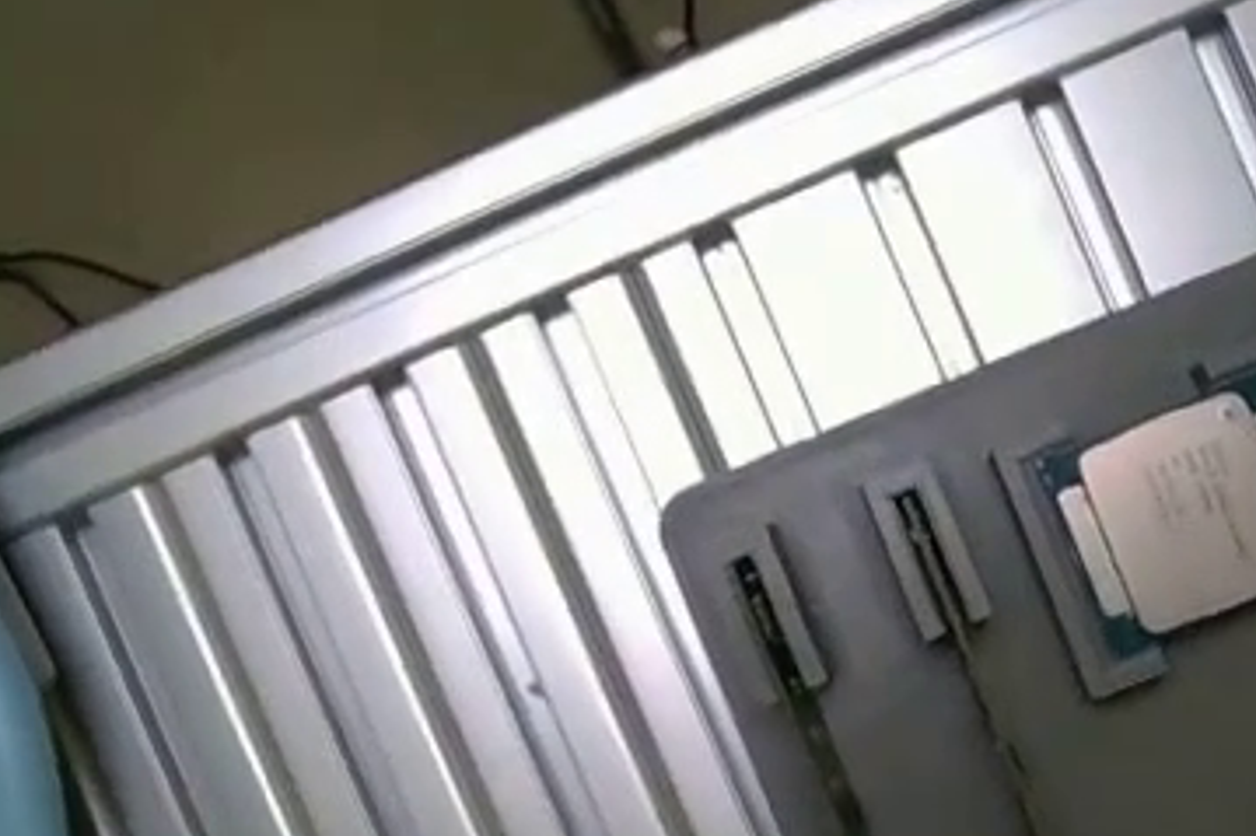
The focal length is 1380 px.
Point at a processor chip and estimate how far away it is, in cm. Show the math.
Position in the image: (1187, 487)
Endpoints: (1158, 417), (1229, 607)
Size in pixels = sqrt((1229 - 1158)^2 + (607 - 417)^2) = 203 px
Real size: about 4.2 cm
Depth = focal length * real size / size in pixels = 1380 * 4.2 / 203 = 28.6 cm
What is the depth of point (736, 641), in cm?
27.9
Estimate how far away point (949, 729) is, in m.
0.301
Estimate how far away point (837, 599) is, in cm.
30.1
